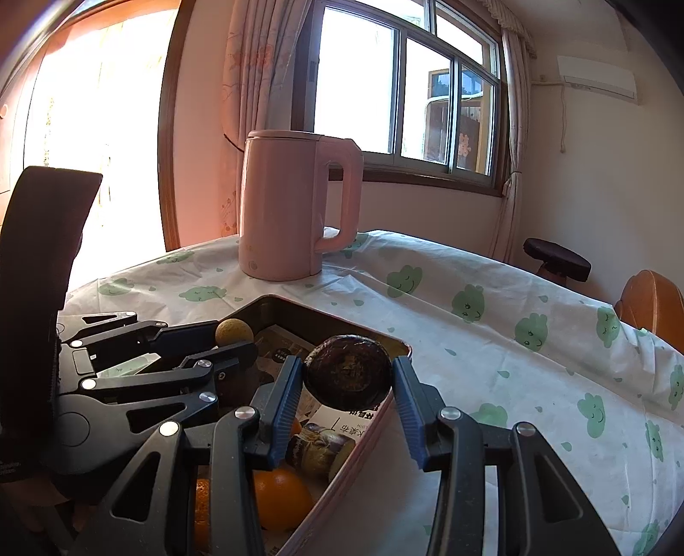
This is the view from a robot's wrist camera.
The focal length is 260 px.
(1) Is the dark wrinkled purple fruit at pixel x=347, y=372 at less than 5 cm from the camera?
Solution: no
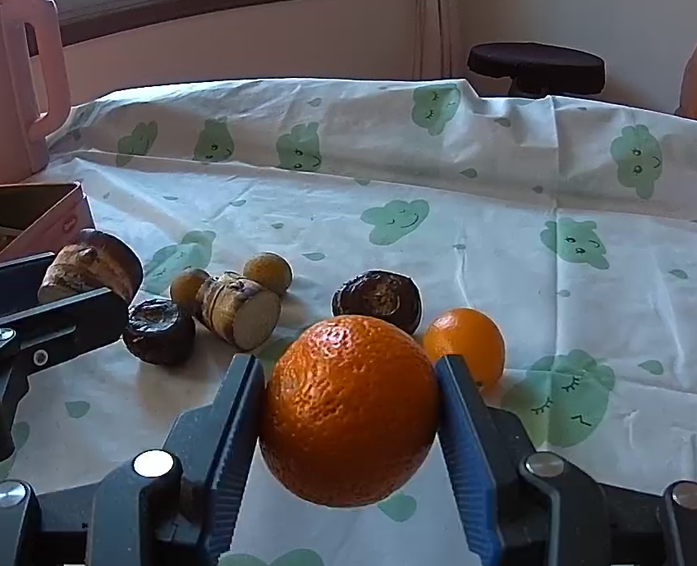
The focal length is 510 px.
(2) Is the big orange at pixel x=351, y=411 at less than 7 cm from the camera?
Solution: no
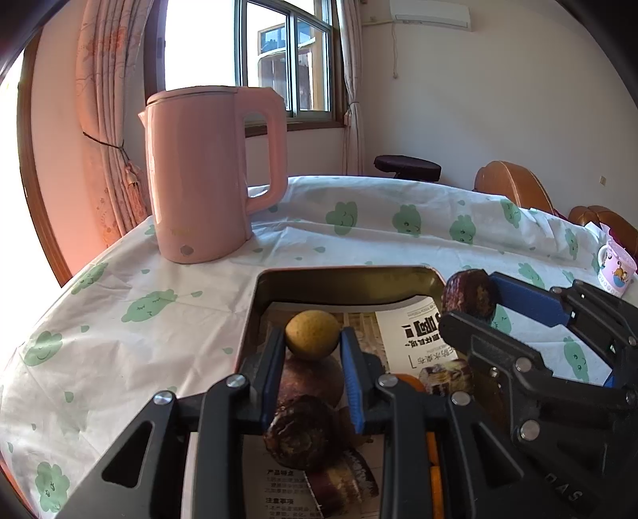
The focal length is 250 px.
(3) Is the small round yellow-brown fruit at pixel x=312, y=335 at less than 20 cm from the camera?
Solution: yes
